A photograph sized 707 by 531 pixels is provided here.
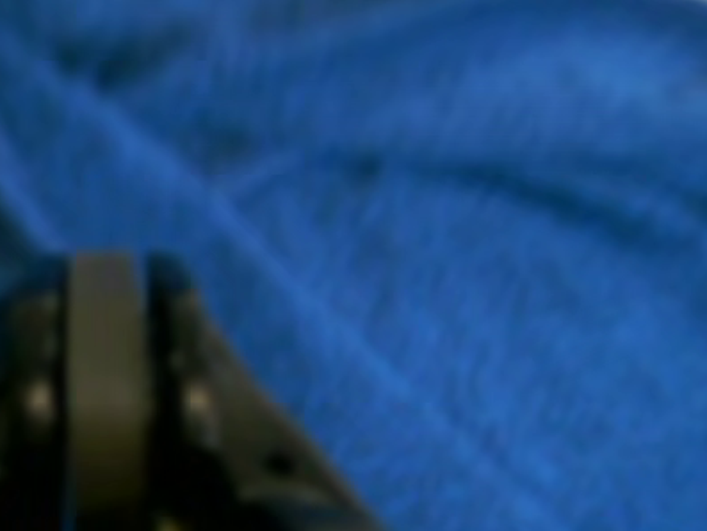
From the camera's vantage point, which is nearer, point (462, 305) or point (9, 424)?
point (9, 424)

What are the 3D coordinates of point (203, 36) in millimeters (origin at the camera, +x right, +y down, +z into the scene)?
(-26, -40, 173)

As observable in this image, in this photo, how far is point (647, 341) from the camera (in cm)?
24.7

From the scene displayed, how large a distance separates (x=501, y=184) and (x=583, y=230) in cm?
2.6

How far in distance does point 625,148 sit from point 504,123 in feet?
0.111

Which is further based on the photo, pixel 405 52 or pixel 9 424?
pixel 405 52

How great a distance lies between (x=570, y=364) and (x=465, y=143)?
58 mm

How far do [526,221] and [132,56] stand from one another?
3.73 inches

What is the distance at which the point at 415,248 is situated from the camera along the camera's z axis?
206 millimetres

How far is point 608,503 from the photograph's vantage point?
0.239 metres

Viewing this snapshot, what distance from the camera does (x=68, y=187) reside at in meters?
0.157

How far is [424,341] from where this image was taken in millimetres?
206

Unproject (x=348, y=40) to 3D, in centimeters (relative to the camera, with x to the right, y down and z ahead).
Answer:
(-0.2, -4.1, 18.8)

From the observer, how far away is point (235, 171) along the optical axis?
0.180 m

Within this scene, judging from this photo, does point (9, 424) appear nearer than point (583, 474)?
Yes

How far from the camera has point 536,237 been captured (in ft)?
0.734

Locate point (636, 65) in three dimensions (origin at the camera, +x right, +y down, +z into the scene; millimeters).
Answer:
(57, -42, 236)

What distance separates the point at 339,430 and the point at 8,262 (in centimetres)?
7.3

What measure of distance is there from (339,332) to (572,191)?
0.066 m

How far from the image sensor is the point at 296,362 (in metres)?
0.182

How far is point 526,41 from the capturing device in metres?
0.216
